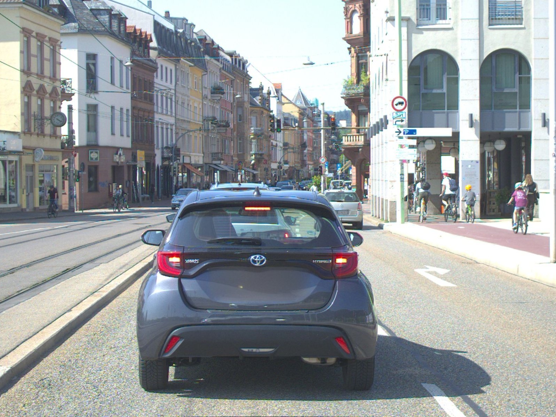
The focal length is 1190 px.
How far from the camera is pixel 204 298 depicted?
329 inches

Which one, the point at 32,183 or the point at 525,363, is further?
the point at 32,183

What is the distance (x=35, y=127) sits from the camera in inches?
2734

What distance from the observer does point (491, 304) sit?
15.9m

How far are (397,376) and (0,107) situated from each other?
204 feet

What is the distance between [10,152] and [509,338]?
181 feet

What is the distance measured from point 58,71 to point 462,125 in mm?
34181

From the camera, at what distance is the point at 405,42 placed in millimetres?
47286

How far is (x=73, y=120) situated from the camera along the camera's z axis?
71101 millimetres

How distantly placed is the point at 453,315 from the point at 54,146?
6049 cm

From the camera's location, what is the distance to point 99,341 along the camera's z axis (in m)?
11.5

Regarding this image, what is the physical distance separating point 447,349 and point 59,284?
25.6 feet

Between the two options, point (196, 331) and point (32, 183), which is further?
point (32, 183)

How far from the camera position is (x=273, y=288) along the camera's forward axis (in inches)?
332

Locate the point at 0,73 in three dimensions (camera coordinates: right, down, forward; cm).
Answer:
(-1611, -778, 6895)

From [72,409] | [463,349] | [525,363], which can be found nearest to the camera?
[72,409]

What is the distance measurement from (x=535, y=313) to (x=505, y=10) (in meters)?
34.4

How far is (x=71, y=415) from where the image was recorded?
8.04 m

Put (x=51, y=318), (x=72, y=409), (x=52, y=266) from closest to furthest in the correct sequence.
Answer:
1. (x=72, y=409)
2. (x=51, y=318)
3. (x=52, y=266)

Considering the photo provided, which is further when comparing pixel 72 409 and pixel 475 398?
pixel 475 398

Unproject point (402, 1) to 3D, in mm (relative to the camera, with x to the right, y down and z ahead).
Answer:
(4953, -8170, 47277)

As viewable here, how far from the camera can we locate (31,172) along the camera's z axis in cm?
6902

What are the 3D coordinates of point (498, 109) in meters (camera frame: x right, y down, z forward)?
(8.77, -3.90, 47.44)
